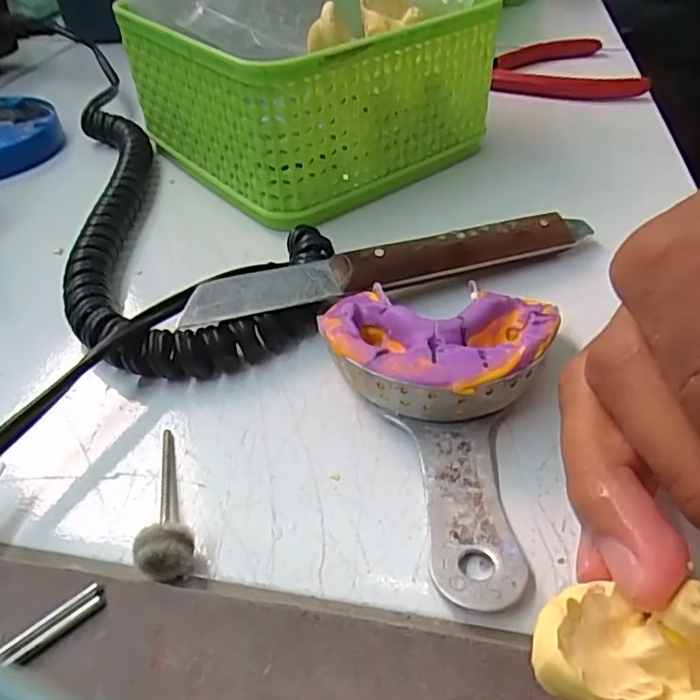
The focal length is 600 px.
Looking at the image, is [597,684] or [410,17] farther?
[410,17]

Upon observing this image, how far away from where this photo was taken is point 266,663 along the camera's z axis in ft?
0.388

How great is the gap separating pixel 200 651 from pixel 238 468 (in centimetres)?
4.8

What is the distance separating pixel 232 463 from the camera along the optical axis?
159 mm

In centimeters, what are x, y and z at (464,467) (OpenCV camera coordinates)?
(2.9, 3.0, 15.2)

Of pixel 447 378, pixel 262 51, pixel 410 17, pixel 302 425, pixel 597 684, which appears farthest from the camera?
pixel 410 17

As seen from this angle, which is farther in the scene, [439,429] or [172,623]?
[439,429]

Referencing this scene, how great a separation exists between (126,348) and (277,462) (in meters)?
0.059

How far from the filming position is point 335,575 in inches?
5.34

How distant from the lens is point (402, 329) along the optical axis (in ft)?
0.546

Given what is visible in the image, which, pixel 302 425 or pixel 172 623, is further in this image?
pixel 302 425

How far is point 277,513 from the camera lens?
0.148 m

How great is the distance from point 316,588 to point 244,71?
0.164 m

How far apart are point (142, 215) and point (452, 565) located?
0.197 metres

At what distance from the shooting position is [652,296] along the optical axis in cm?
9.9

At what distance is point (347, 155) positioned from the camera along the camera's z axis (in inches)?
9.29

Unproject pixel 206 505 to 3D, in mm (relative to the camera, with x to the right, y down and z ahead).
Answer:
(-36, 39, 150)

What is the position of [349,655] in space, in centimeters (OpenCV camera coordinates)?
(0.0, 6.1, 11.9)

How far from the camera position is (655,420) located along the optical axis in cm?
10.4

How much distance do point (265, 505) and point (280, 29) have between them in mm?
211

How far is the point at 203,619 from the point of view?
0.124m

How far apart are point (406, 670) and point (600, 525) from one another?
4.7 cm

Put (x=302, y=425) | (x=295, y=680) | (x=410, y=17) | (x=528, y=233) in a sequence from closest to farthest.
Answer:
(x=295, y=680)
(x=302, y=425)
(x=528, y=233)
(x=410, y=17)
